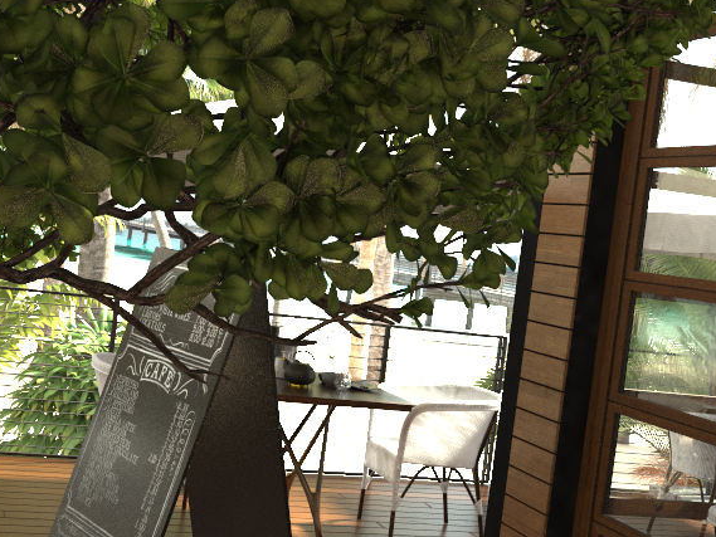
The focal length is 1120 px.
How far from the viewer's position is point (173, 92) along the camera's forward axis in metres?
0.43

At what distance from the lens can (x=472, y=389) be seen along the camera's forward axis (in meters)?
6.25

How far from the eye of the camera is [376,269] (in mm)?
24435

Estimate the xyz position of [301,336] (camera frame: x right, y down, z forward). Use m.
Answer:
(-0.05, 0.06, 1.05)

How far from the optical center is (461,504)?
22.4 feet

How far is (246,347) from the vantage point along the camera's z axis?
12.8 feet

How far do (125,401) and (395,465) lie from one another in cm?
200

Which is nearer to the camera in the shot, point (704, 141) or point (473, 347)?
point (704, 141)

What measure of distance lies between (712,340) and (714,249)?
30 cm

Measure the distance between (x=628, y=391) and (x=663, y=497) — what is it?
0.41 m

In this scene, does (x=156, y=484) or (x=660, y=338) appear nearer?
(x=156, y=484)

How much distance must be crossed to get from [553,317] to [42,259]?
750 cm

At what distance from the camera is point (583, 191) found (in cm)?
429

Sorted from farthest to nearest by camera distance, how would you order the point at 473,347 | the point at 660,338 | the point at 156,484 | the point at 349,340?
the point at 473,347, the point at 349,340, the point at 660,338, the point at 156,484

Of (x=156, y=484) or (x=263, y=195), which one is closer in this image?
(x=263, y=195)

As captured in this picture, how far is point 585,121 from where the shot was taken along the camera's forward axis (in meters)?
1.22

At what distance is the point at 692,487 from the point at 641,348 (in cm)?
55

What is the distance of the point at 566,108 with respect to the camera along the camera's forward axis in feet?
4.13

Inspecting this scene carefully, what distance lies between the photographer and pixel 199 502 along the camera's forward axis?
14.6 feet

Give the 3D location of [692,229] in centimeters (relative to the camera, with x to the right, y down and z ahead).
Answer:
(113, -13, 392)

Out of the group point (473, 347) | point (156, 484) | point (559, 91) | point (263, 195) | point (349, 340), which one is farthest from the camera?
point (473, 347)

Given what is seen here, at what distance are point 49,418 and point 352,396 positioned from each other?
6.38 m

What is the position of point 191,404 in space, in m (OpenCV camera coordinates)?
(-0.56, 0.46, 3.72)
